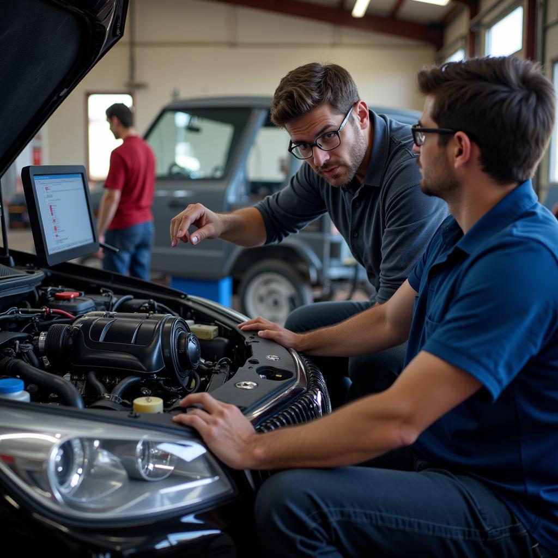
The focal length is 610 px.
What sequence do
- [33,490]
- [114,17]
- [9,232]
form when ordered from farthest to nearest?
[9,232]
[114,17]
[33,490]

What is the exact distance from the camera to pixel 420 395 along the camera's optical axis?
3.89ft

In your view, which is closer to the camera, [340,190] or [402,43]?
[340,190]

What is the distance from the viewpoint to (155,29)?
12469mm

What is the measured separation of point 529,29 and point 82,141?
8.88 m

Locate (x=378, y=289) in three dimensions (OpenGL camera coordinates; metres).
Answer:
(0.40, -0.04, -2.47)

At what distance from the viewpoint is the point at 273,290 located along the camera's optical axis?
537 centimetres

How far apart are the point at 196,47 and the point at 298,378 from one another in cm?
1203

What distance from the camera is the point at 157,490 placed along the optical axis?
4.03 ft

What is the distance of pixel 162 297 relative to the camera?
2.31 meters

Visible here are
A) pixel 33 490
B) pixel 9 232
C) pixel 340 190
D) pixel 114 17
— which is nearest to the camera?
pixel 33 490

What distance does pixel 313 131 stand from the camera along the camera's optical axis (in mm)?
2166

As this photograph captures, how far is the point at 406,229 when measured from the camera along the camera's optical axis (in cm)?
210

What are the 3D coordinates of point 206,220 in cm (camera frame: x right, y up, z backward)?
(-29, 23, -243)

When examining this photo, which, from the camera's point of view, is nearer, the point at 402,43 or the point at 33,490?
the point at 33,490

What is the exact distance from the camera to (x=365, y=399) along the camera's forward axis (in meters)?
1.25

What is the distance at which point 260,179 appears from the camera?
19.4 ft

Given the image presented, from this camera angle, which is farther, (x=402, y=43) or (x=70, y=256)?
(x=402, y=43)

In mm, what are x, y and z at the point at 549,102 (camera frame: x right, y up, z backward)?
(586, 384, -1328)

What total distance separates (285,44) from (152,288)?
11.1 metres

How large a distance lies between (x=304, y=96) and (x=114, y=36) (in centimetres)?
71

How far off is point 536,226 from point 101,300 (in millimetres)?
1475

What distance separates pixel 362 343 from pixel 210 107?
3977 mm
